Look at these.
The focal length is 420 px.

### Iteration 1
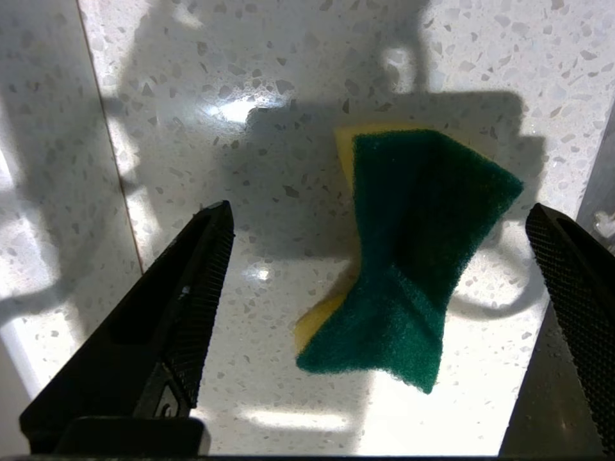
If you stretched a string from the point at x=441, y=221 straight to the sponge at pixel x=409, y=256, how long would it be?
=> It's about 0.018 meters.
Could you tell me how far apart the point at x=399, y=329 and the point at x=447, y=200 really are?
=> It comes to 0.054 meters.

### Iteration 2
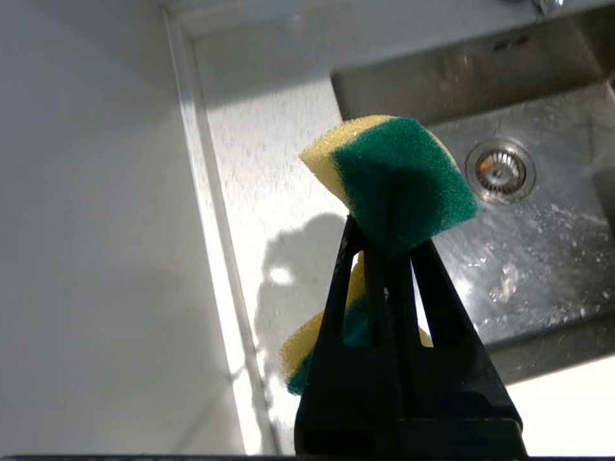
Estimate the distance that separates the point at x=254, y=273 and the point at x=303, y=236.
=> About 0.068 meters.
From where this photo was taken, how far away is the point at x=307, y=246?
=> Estimated at 0.469 meters.
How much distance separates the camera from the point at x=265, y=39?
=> 0.567 meters or so.

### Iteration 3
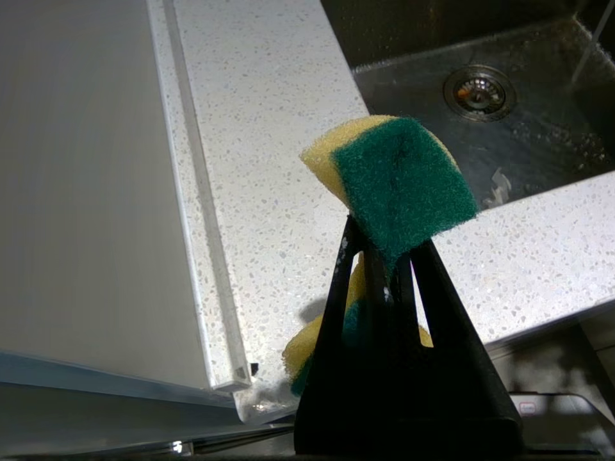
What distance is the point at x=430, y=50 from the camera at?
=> Depth: 0.603 meters.
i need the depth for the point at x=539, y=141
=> I'd say 0.523 meters.
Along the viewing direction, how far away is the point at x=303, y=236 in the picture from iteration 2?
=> 0.474 meters.
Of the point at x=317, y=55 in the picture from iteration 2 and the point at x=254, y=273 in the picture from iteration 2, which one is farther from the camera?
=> Probably the point at x=317, y=55 in the picture from iteration 2.
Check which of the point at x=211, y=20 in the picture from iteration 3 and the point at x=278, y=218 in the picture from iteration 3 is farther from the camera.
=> The point at x=211, y=20 in the picture from iteration 3 is the farther one.
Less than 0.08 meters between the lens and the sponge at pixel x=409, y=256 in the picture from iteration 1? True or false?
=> False
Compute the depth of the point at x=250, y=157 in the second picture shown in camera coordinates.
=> Roughly 0.511 meters.
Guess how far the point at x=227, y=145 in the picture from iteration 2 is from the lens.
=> About 0.521 meters.
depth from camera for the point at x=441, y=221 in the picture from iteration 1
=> The point at x=441, y=221 in the picture from iteration 1 sits about 0.125 meters away.
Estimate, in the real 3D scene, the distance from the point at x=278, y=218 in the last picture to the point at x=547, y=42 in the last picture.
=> About 0.573 meters apart.
